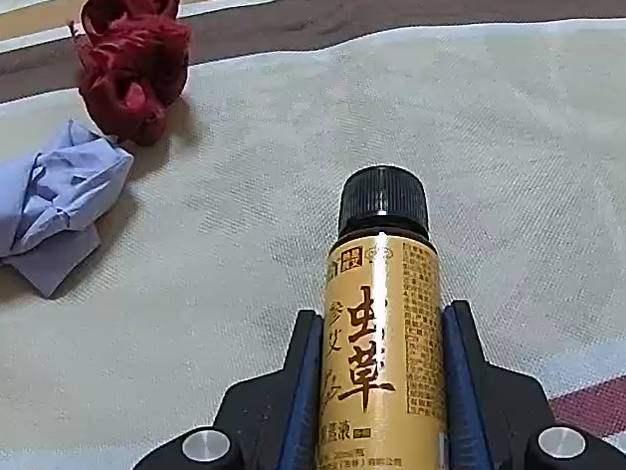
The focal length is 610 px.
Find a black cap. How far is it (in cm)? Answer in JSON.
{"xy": [381, 194], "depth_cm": 12.8}
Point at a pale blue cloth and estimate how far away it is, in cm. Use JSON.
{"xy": [27, 212], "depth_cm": 12.8}
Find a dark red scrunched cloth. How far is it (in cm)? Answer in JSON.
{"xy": [132, 46], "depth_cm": 15.7}
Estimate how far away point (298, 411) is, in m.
0.088
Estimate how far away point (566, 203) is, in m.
0.156
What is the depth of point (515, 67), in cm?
19.0
